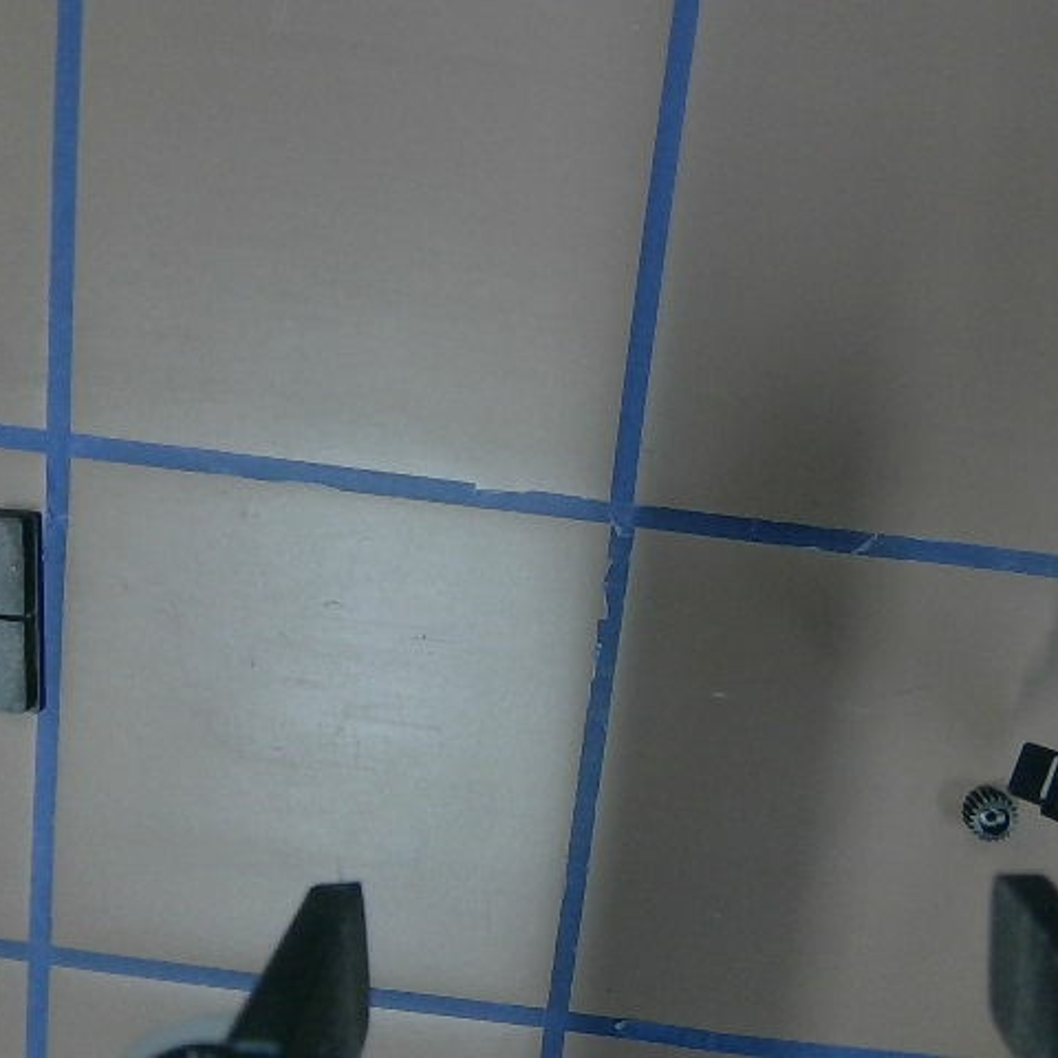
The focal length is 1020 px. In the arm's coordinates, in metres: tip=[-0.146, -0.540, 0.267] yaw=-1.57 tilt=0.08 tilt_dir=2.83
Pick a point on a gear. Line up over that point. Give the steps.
Gear: at (990, 814)
Spot straight below the gripper: (636, 550)
Offset right in the image ≈ 0.155 m
Offset up in the image ≈ -0.120 m
Image right, in the arm's axes = (cos(yaw), sin(yaw)) = (cos(-1.57), sin(-1.57)) = (0.001, -1.000)
Image up, in the arm's axes = (-sin(yaw), cos(yaw)) = (1.000, 0.001)
Move = offset right * image right + offset up * image up = 0.155 * (0.001, -1.000) + (-0.120) * (1.000, 0.001) = (-0.120, -0.155) m
Goal = tip + move = (-0.146, -0.540) + (-0.120, -0.155) = (-0.266, -0.695) m
Length of the move = sqrt((-0.120)^2 + (-0.155)^2) = 0.196 m
Lined up already (within 0.02 m)? 0.196 >= 0.02, so no
